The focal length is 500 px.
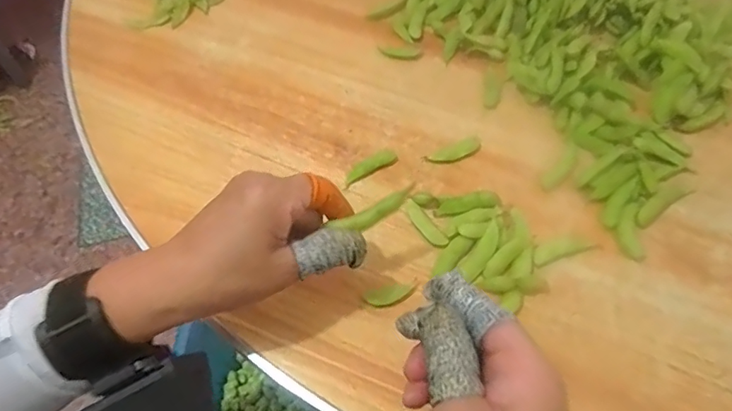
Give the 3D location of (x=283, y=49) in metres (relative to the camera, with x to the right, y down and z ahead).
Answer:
(-0.077, -0.146, 0.473)

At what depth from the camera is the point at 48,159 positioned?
4.606ft

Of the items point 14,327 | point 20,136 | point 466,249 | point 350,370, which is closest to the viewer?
point 14,327

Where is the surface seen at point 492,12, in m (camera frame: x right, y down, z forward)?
(0.121, -0.184, 0.481)

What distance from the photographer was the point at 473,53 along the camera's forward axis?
0.467m

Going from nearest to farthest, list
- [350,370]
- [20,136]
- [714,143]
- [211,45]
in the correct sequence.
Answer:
[350,370] < [714,143] < [211,45] < [20,136]

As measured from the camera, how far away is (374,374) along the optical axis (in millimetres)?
317

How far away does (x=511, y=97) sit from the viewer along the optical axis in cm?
43.8

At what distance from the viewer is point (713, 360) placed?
320 mm

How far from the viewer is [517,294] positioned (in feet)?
1.106

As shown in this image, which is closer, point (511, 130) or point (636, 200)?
point (636, 200)

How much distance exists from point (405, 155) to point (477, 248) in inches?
3.94

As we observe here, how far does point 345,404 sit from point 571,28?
0.380m

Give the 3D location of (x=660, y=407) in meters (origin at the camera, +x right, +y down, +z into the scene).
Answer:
(0.178, 0.122, 0.305)

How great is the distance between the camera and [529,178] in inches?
15.52

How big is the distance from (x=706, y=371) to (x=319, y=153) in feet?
1.003

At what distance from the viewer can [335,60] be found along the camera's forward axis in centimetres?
46.8

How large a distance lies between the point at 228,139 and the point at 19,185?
1.271 meters

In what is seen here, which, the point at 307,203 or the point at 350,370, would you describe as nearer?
the point at 307,203

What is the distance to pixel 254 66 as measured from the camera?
460mm

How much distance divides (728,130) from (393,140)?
0.921 feet

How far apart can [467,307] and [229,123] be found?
10.78 inches

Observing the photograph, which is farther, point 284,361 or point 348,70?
point 348,70
